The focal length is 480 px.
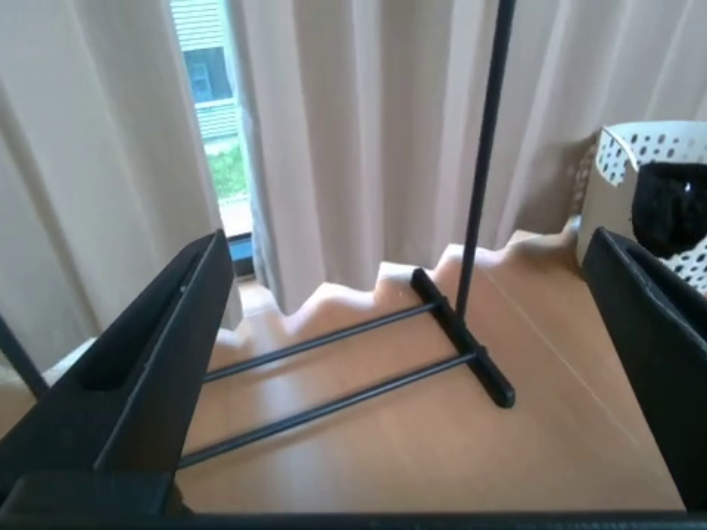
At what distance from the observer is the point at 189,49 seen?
0.762 metres

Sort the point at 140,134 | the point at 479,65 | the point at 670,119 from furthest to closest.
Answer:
the point at 670,119 > the point at 479,65 > the point at 140,134

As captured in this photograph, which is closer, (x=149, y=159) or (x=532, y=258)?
(x=149, y=159)

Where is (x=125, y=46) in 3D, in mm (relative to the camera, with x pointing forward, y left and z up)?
(710, 328, 316)

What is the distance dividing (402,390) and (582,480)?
0.357m

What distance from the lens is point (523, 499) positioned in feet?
2.609

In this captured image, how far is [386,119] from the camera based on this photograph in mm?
969

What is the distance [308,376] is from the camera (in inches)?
39.71

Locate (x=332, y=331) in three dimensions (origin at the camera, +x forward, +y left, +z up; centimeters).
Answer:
(109.3, 4.7, -15.1)

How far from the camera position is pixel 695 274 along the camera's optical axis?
100.3 centimetres

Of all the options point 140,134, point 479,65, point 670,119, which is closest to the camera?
point 140,134

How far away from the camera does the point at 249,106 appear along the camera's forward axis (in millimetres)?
778

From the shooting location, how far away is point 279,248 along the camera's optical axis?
3.146 ft

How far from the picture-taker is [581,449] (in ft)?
2.812

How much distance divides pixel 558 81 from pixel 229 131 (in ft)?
2.292

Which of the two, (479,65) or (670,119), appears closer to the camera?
(479,65)

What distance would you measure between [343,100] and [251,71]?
175mm

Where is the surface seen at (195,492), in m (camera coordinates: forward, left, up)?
(0.836, 0.270, -0.390)

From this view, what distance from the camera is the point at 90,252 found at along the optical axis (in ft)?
2.776

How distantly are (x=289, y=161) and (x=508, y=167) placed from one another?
51.8 cm

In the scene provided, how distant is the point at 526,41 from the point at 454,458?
2.616 ft

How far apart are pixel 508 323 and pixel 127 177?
2.746ft

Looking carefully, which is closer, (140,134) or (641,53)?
(140,134)
